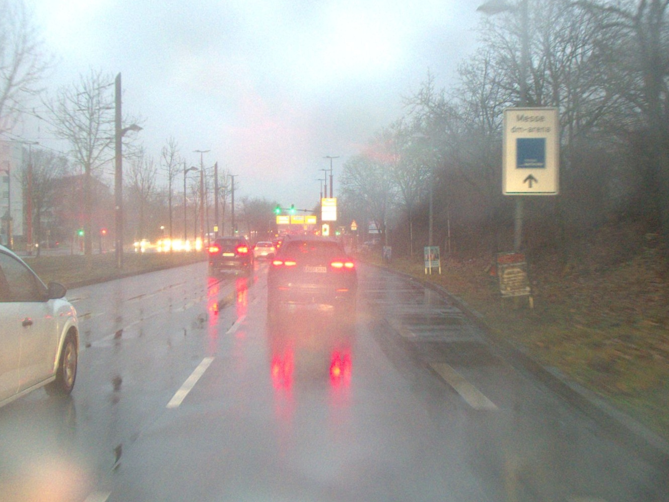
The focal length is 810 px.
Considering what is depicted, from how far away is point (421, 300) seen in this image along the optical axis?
55.7 ft

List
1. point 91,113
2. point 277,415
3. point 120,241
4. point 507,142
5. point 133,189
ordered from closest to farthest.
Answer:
1. point 277,415
2. point 507,142
3. point 91,113
4. point 120,241
5. point 133,189

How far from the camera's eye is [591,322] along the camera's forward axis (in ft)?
44.3

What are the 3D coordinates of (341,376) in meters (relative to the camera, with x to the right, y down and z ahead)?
(0.13, 2.33, 15.85)

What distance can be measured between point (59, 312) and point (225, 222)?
70117 millimetres

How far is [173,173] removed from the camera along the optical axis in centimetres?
5117

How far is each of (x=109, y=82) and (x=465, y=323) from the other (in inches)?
755

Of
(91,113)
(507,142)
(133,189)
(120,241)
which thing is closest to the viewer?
(507,142)

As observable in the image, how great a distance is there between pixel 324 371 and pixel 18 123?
12.1m

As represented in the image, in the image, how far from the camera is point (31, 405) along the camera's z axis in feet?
21.6

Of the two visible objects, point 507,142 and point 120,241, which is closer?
point 507,142

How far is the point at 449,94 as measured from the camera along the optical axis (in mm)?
16747

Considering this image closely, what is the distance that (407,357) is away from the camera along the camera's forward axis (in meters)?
15.8

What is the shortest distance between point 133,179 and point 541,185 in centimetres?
2929

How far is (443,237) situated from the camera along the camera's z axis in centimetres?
1693

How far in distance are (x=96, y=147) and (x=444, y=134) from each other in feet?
58.9

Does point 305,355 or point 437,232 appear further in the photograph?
point 437,232

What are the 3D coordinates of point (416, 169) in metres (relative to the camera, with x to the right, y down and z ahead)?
(1.72, -1.64, 17.01)

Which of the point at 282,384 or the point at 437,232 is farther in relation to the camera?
the point at 437,232

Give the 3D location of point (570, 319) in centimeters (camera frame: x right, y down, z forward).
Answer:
(412, 114, 1433)

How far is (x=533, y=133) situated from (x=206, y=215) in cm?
6218

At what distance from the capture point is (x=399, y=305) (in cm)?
1602

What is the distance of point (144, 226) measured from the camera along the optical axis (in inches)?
1653
